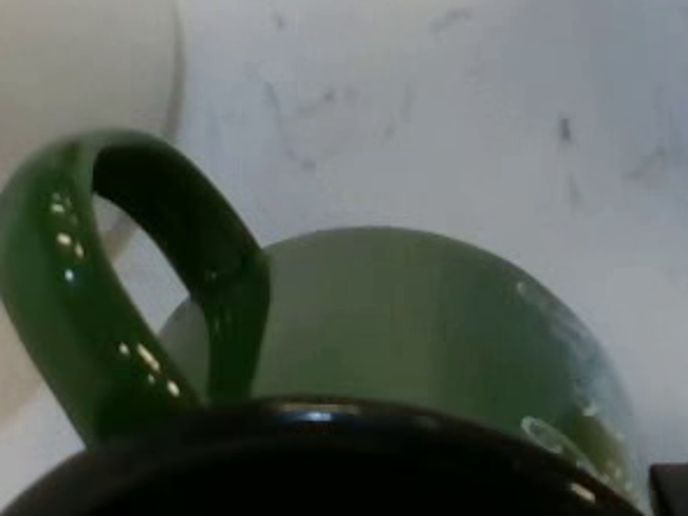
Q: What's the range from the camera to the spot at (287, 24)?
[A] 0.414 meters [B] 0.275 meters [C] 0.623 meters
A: [B]
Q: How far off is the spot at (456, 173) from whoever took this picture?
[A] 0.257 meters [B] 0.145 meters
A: [A]
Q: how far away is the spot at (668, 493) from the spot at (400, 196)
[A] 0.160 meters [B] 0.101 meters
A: [B]
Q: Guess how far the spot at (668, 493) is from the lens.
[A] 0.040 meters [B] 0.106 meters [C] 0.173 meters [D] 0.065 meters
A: [C]
